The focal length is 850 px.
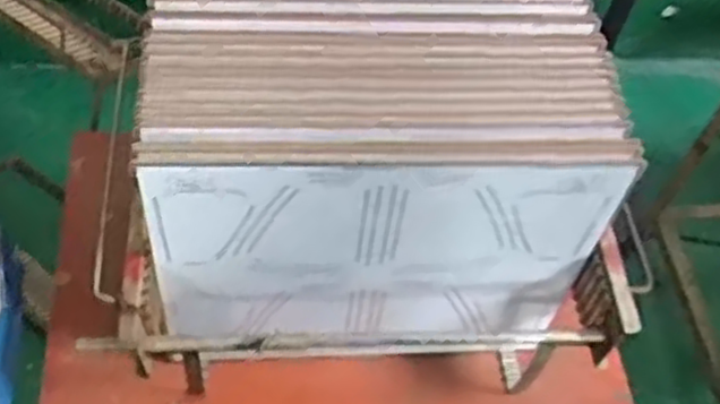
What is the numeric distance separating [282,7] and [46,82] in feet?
3.90

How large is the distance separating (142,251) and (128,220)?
3.2 centimetres

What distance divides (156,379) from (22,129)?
112.2cm

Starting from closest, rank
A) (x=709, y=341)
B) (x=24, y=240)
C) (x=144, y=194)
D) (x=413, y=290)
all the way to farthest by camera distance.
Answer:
1. (x=144, y=194)
2. (x=413, y=290)
3. (x=709, y=341)
4. (x=24, y=240)

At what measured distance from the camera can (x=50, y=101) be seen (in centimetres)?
182.6

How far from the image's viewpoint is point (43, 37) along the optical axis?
1.13 m

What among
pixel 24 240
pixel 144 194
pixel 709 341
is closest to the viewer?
pixel 144 194

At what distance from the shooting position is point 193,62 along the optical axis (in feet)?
2.43

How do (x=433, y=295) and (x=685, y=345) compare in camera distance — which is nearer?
(x=433, y=295)

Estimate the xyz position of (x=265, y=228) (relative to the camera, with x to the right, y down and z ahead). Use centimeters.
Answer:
(-8.6, 2.4, 76.3)

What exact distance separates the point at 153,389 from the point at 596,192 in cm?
51.4

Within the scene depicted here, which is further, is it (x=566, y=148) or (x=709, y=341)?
(x=709, y=341)

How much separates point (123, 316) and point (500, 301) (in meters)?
0.39

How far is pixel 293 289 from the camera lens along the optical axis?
2.724ft

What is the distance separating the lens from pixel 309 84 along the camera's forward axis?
2.461 feet

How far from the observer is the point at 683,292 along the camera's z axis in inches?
61.80

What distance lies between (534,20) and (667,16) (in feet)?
3.94

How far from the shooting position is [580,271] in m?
0.85

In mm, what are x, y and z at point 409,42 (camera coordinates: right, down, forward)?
(44, -145, 774)

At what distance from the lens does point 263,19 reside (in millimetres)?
779

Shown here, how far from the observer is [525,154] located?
2.392ft

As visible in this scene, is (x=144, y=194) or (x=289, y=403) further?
(x=289, y=403)

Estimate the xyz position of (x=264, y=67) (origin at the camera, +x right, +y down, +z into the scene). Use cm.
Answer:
(-8.6, -12.0, 75.1)
